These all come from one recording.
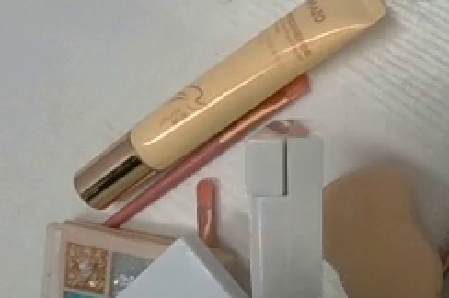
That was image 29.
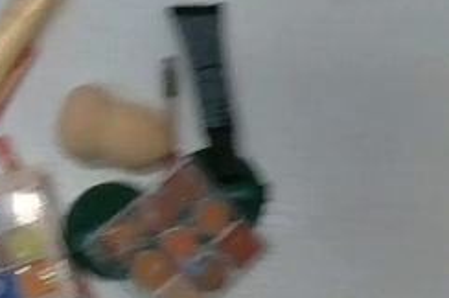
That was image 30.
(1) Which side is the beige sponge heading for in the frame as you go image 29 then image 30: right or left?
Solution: Left.
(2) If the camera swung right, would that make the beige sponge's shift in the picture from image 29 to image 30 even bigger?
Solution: Yes.
